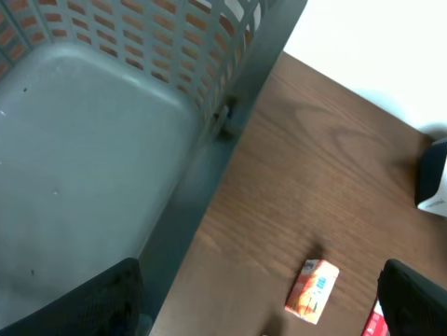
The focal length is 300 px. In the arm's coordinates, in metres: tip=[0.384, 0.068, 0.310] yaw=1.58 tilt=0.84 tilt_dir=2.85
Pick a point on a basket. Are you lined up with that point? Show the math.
Basket: pixel (69, 140)
Going straight down, the gripper lands at: (177, 273)
Gap right in the picture ≈ -0.134 m
Gap up in the picture ≈ 0.136 m
Picture right, in the arm's axes = (cos(yaw), sin(yaw)) = (cos(1.58), sin(1.58)) = (-0.009, 1.000)
Picture up, in the arm's axes = (-sin(yaw), cos(yaw)) = (-1.000, -0.009)
Move = gap right × picture right + gap up × picture up = -0.134 × (-0.009, 1.000) + 0.136 × (-1.000, -0.009) = (-0.135, -0.135) m
Target = tip + move = (0.384, 0.068) + (-0.135, -0.135) = (0.249, -0.067) m
Length of the move = √((-0.135)² + (-0.135)²) = 0.191 m
Lined up (within 0.02 m)? 0.191 ≥ 0.02, so no
